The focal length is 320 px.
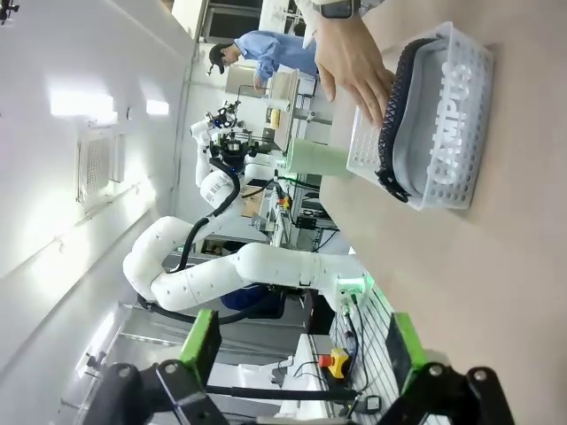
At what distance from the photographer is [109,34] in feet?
7.57

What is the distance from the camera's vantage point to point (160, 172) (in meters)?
4.54

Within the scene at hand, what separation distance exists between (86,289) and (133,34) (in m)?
2.70

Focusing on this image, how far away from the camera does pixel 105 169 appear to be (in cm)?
279.0

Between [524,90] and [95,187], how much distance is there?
313.2 centimetres

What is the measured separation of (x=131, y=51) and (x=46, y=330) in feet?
9.37

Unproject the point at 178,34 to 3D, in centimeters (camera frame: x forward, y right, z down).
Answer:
(411.4, -159.7, -281.4)

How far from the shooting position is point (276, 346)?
3.61 meters

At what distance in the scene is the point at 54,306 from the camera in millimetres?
2103

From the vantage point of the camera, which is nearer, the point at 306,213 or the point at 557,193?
the point at 557,193

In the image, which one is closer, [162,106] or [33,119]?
[33,119]

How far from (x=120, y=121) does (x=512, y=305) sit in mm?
3532

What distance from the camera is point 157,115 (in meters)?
4.05

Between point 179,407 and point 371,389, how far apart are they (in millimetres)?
849

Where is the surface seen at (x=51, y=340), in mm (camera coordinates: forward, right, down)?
(2028, -1930, 1009)

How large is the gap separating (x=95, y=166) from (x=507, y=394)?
3136mm

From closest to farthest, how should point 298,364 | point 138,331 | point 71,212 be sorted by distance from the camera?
point 298,364 < point 71,212 < point 138,331

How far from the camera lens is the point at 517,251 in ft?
0.82

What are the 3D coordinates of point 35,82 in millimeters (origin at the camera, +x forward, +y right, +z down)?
(1528, -1652, -911)

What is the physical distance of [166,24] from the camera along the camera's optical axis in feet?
11.84

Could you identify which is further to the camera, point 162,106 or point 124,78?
point 162,106

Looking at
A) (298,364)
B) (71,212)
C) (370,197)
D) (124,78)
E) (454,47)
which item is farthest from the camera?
(124,78)

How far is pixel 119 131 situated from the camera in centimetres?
296.5
